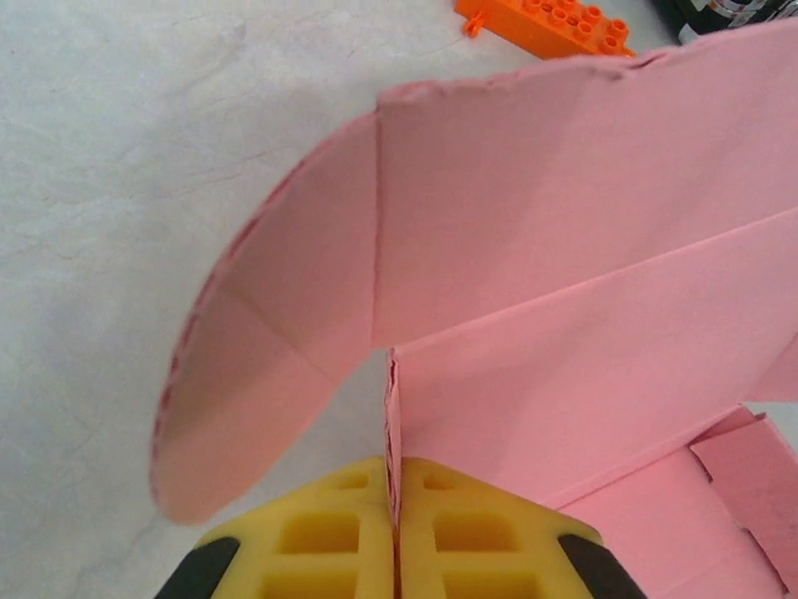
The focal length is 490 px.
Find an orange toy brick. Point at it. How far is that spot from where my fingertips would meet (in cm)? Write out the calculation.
Where the fingertips would meet: pixel (396, 486), depth ≈ 9.3 cm
Orange toy brick: pixel (550, 28), depth ≈ 26.9 cm
Forward = object depth − fingertip depth = 26.9 − 9.3 = 17.6 cm
Right of the fingertips ≈ 8.7 cm
Down from the fingertips ≈ -18.7 cm
Straight-line distance = √(forward² + right² + down²) = √(17.6² + 8.7² + (-18.7)²) = 27.1 cm
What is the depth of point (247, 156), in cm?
22.8
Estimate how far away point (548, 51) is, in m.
0.28
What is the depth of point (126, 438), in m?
0.18
